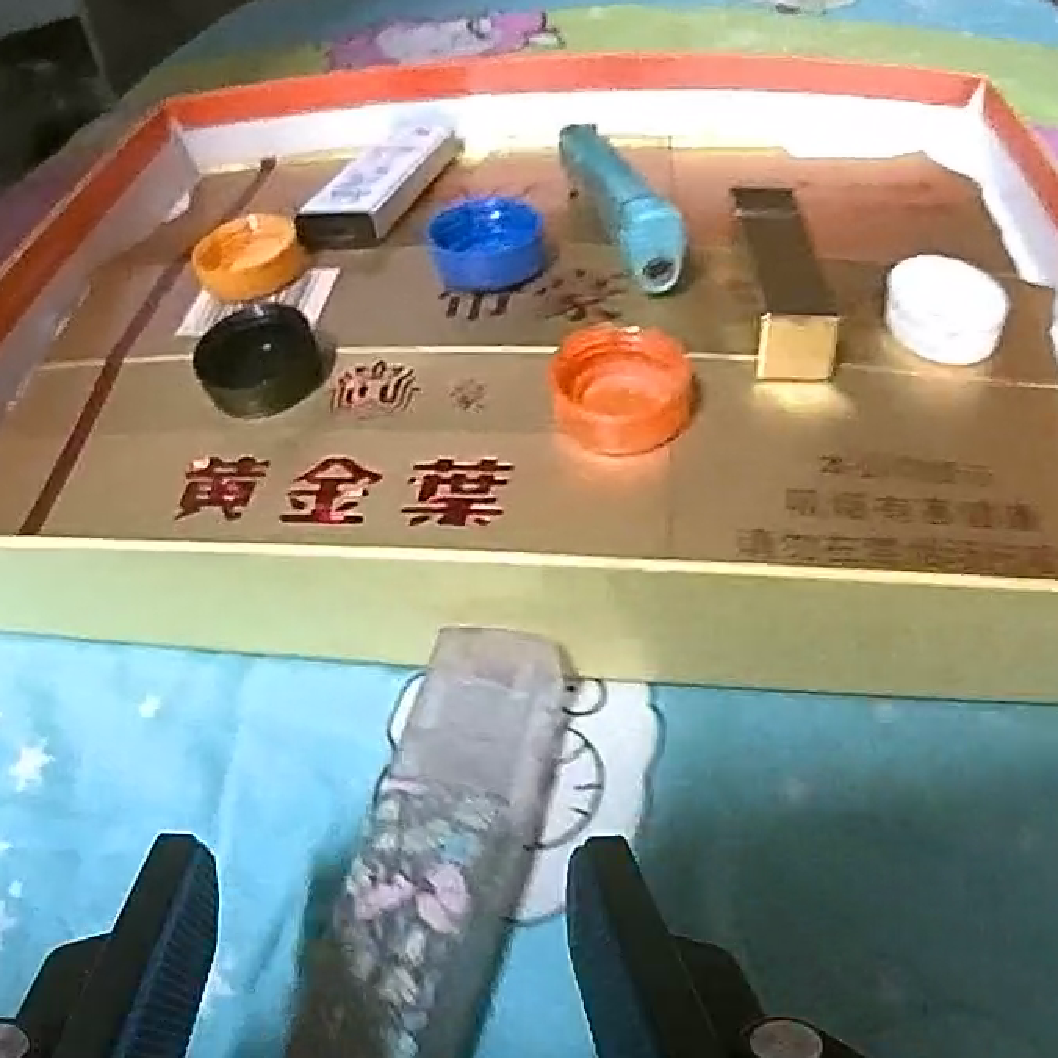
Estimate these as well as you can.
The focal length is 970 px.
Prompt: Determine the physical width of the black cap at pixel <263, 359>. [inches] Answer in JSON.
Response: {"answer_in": 1.1}

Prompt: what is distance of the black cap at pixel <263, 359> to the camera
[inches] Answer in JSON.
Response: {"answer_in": 8.8}

